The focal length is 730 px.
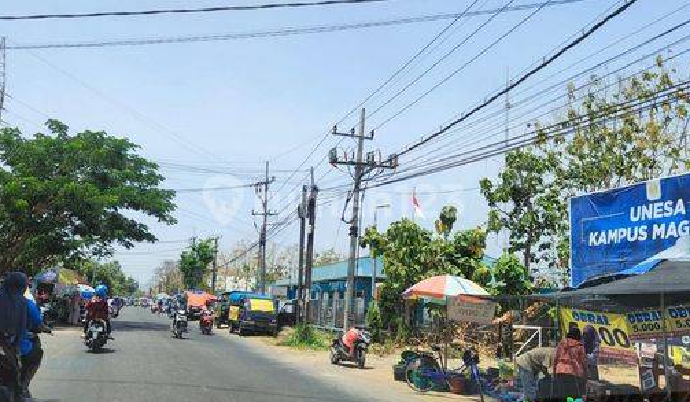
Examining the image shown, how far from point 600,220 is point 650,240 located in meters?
1.71

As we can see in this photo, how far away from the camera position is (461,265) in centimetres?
2363

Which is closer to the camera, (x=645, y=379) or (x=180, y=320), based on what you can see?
(x=645, y=379)

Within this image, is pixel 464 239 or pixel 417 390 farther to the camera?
pixel 464 239

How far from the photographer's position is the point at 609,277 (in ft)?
38.7

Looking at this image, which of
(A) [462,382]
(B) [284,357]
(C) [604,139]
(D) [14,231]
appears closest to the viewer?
(A) [462,382]

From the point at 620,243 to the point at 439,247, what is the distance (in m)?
9.09

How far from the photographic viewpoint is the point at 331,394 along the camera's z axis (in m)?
12.7

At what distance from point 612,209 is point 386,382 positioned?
240 inches

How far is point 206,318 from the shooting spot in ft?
101

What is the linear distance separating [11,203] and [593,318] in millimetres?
24430

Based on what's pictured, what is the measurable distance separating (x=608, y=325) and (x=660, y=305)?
4.51 ft

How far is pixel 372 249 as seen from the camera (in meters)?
26.7

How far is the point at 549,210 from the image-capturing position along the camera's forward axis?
1030 inches

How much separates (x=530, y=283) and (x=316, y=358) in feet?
23.3

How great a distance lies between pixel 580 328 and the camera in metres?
11.8

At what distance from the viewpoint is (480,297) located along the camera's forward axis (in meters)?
15.0

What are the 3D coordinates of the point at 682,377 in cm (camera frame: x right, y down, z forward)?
(526, 276, 1154)

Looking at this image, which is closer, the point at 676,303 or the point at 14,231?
the point at 676,303

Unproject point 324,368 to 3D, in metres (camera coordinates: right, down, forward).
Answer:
(-0.52, 4.20, 18.42)

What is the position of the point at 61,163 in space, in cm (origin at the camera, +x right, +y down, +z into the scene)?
(-1213, -158, 3117)

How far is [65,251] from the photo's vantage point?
3221 centimetres

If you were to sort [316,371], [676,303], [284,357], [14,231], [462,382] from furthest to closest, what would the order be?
[14,231] > [284,357] > [316,371] > [462,382] > [676,303]
